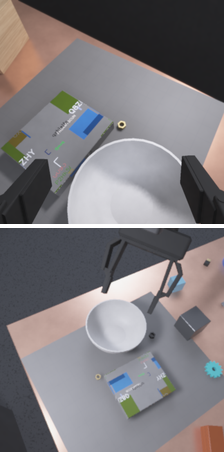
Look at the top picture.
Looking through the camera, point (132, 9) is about 669 mm away.
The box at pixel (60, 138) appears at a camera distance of 320 mm.
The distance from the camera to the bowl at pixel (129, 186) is 298 mm.
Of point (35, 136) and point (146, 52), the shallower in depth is point (35, 136).
